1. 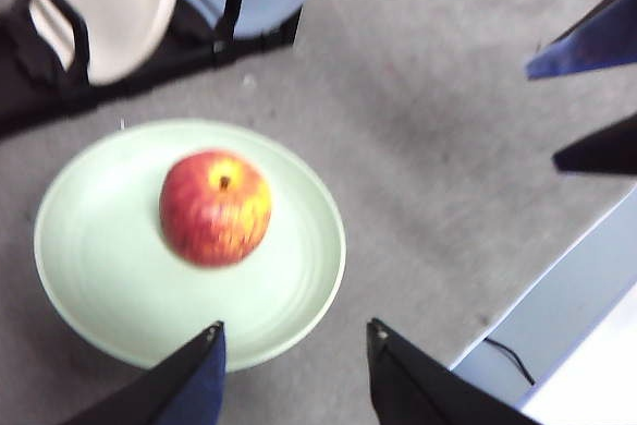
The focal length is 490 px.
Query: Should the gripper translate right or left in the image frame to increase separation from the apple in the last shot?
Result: right
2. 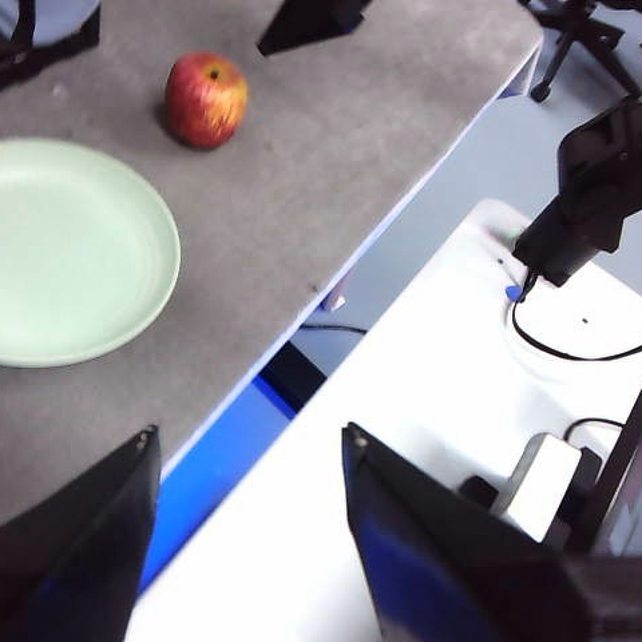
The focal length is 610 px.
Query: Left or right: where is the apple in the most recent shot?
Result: left
